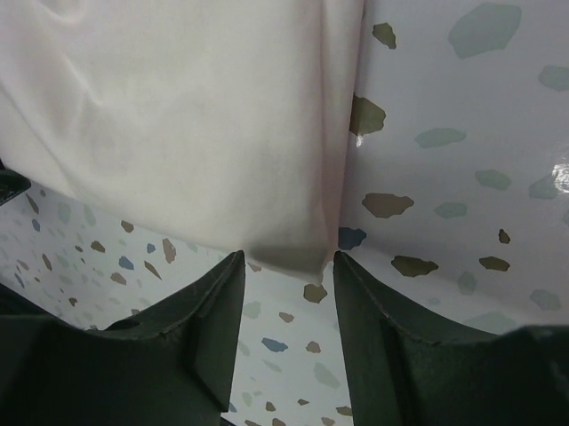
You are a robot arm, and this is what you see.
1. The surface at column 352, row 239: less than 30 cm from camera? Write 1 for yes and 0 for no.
1
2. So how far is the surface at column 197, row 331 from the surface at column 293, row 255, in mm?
approx 76 mm
